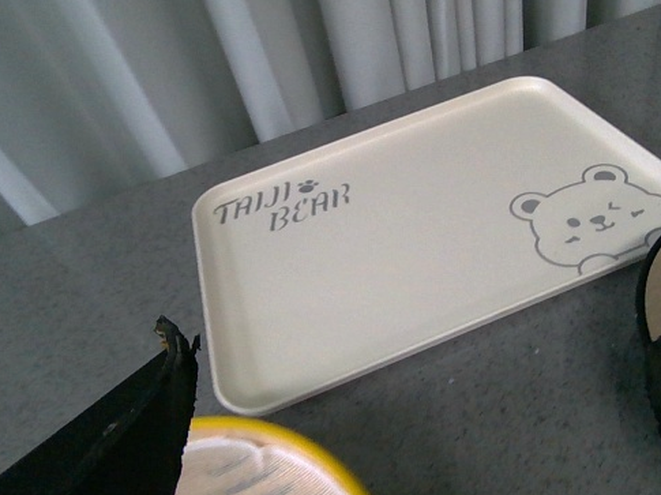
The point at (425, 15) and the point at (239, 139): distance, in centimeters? 25.5 cm
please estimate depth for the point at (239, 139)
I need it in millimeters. 654 mm
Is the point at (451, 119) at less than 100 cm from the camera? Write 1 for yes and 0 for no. 1
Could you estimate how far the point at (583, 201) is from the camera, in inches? 17.0 in
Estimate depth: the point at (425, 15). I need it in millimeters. 577 mm
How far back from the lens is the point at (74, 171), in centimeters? 62.2 cm
